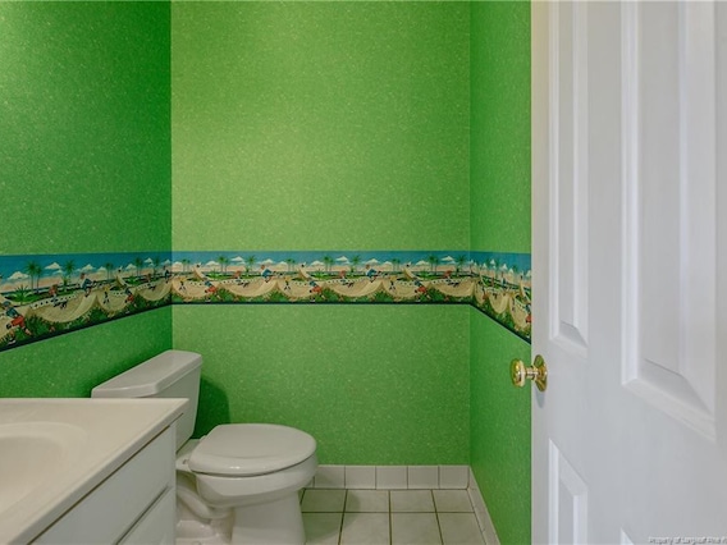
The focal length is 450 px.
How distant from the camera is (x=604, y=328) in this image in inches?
21.8

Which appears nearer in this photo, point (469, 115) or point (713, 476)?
point (713, 476)

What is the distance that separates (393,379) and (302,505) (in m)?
0.71

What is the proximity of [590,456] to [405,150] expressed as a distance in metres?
1.82

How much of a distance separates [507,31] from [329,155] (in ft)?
3.18

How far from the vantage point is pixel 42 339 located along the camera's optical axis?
55.9 inches

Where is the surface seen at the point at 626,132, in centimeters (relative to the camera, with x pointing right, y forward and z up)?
(30, 50, 16)

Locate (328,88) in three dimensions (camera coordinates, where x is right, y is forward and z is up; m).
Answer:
(-0.17, 2.19, 0.89)

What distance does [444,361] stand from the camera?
7.30ft

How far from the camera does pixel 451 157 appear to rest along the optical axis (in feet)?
7.20

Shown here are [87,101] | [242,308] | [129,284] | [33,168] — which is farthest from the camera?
[242,308]

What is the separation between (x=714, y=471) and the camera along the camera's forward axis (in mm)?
358

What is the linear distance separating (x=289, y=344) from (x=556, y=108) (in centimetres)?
177

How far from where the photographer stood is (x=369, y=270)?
88.0 inches

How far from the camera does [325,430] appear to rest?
2245 millimetres

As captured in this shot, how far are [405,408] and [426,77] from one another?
163 cm

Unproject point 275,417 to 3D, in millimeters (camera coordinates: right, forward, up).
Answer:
(-432, 2242, -718)

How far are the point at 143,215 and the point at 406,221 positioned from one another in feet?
3.91

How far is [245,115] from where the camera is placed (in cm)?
221

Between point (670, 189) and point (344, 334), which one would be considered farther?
point (344, 334)

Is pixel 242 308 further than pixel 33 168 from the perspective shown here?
Yes

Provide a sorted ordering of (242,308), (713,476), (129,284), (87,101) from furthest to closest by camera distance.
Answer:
(242,308), (129,284), (87,101), (713,476)

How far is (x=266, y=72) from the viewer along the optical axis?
7.24 ft
